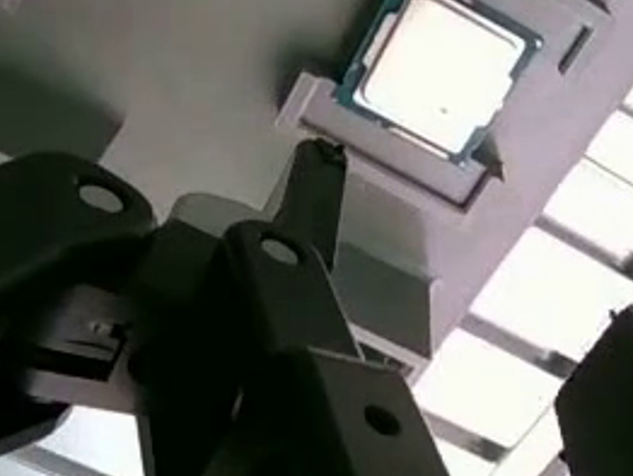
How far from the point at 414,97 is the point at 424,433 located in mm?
154

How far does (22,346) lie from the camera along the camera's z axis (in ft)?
0.342

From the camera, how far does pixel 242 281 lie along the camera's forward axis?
0.350ft

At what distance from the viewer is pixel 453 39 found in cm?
22.6

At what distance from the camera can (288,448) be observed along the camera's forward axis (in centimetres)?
8.6

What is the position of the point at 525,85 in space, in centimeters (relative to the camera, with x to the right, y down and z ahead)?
(5.3, -3.8, 24.1)

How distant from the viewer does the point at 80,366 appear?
0.358 ft

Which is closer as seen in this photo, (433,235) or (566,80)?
(566,80)

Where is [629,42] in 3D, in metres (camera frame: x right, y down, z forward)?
(0.077, -0.048, 0.234)

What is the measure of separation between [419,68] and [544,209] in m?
0.063

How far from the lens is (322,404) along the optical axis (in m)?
0.087

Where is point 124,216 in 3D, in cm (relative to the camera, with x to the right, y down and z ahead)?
(-2.1, -0.2, 11.1)

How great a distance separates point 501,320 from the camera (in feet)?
0.937

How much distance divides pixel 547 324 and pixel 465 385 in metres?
0.033

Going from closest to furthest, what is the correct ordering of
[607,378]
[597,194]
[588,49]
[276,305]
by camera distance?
[276,305], [607,378], [588,49], [597,194]

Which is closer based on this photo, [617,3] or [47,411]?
[47,411]

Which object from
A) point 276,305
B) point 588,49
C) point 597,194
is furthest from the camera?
point 597,194

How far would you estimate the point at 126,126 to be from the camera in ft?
0.848

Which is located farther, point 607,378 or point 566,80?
point 566,80

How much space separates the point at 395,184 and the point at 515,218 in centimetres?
3.7

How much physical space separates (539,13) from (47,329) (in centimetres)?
15.8

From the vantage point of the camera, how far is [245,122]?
0.836 ft

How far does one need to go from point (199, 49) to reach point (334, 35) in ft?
0.112
